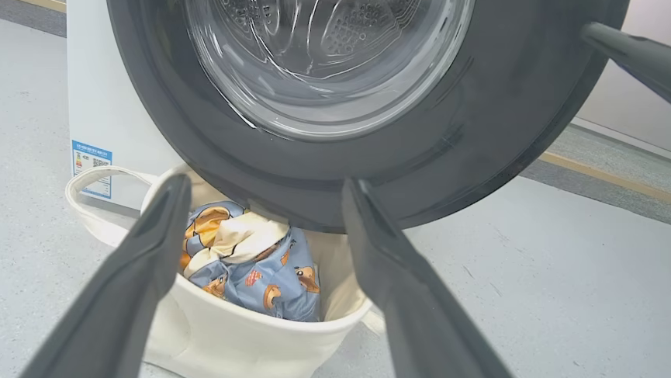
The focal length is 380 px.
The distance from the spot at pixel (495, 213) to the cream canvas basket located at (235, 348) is 89.8cm.
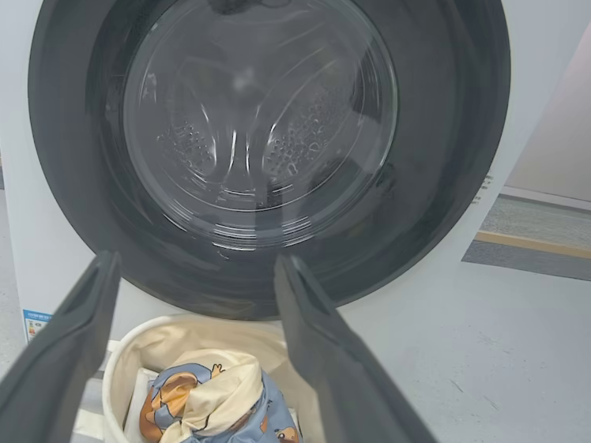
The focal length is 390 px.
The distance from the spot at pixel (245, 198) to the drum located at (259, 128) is 9.5cm.
